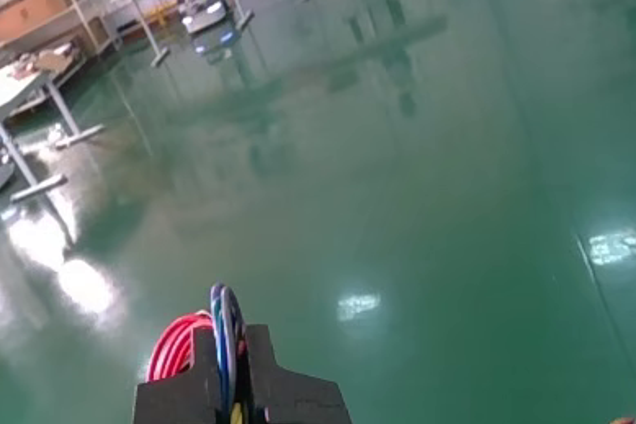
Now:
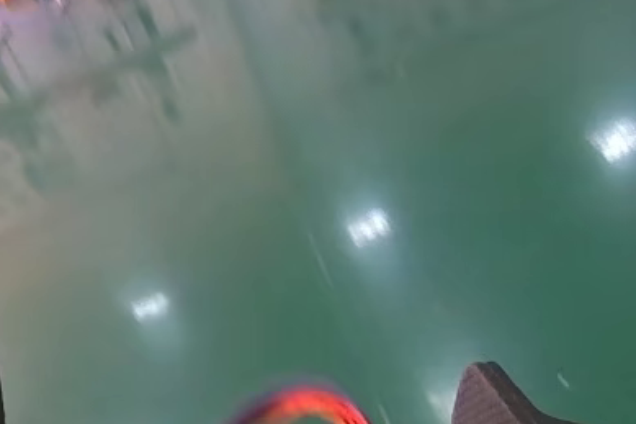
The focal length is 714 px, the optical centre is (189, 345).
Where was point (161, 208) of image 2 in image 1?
[396, 201]
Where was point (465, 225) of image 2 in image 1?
out of view
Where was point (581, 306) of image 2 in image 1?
out of view
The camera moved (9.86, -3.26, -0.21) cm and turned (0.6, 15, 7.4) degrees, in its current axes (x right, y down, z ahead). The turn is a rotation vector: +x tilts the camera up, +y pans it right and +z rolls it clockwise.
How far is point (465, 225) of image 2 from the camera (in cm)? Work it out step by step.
Match in image 1: out of view, so can't triangulate
Estimated depth ~ 200.0 cm
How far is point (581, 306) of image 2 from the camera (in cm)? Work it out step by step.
Match in image 1: out of view, so can't triangulate
Estimated depth ~ 163.6 cm
